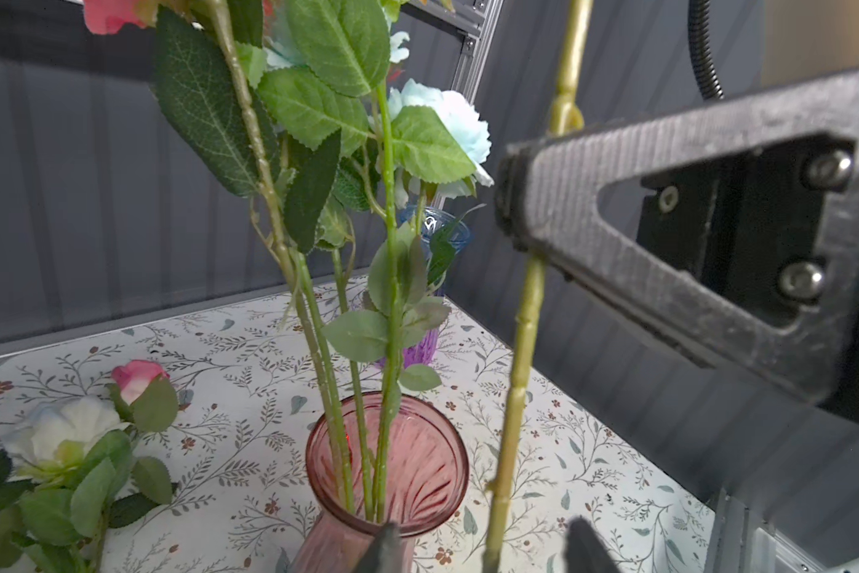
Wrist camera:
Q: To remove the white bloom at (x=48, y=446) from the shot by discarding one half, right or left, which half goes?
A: Left
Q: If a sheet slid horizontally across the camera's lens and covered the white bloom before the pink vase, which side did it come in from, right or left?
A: Left
